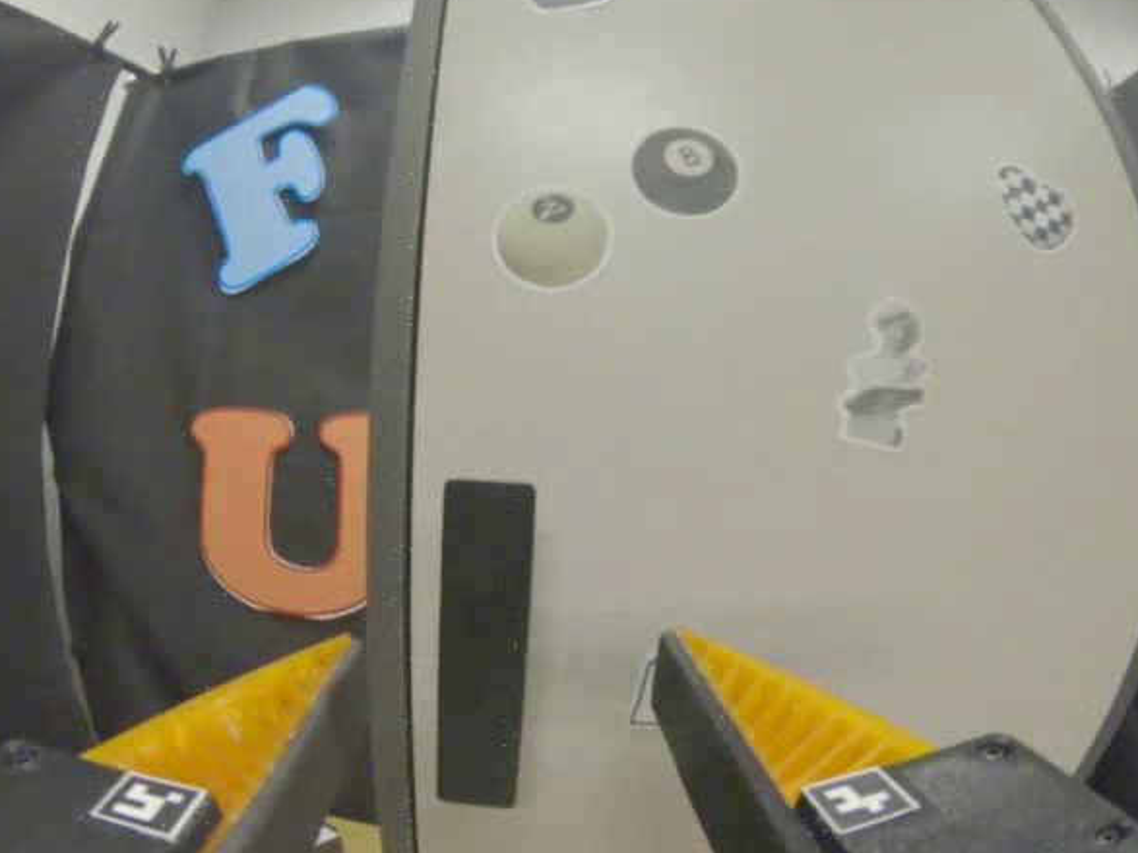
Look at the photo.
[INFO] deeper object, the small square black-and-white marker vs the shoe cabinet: The shoe cabinet
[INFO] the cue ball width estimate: 44 millimetres
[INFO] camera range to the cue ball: 240 millimetres
